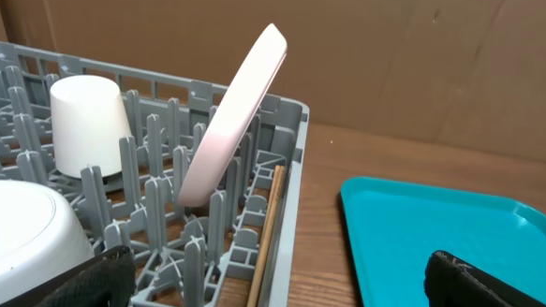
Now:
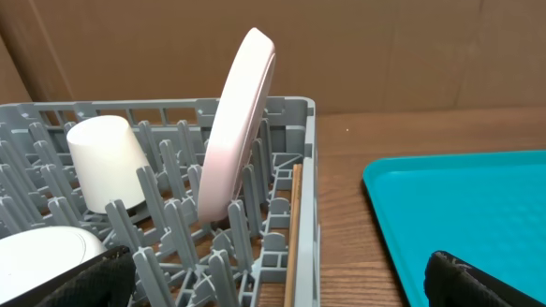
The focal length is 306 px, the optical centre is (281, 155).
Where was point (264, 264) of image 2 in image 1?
[232, 258]
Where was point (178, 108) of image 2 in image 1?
[170, 84]
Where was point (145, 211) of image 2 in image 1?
[118, 183]
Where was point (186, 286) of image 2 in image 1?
[149, 268]
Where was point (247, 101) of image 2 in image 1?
[254, 95]
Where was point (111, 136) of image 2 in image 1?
[100, 99]
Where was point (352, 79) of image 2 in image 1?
[346, 93]
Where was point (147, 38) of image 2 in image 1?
[151, 6]
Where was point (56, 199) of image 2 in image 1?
[28, 153]
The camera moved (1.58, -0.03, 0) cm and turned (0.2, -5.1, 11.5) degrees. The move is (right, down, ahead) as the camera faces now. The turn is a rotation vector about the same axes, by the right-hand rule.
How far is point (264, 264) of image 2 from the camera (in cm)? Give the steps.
Match in image 1: (232, 258)
Lens distortion: small
Without the rotation = (232, 258) rotated by (-0.2, 5.1, -11.5) degrees = (281, 263)
Shift in x = 281 - 264 = 17 px
Pixels from centre = 281 - 281 = 0 px
Depth = (focal length × move right - pixels from centre × move ahead) / shift = (306 × 1.58 - 0 × 0) / 17 = (483.48 - 0) / 17 = 483.48 / 17 = 28.4 cm
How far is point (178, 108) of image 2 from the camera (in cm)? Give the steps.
Match in image 1: (170, 84)
Lens distortion: small
Without the rotation = (170, 84) rotated by (-0.2, 5.1, -11.5) degrees = (189, 107)
Shift in x = 189 - 178 = 11 px
Pixels from centre = 189 - 281 = -92 px
Depth = (focal length × move right - pixels from centre × move ahead) / shift = (306 × 1.58 - (-92) × 0) / 11 = (483.48 - 0) / 11 = 483.48 / 11 = 44.0 cm
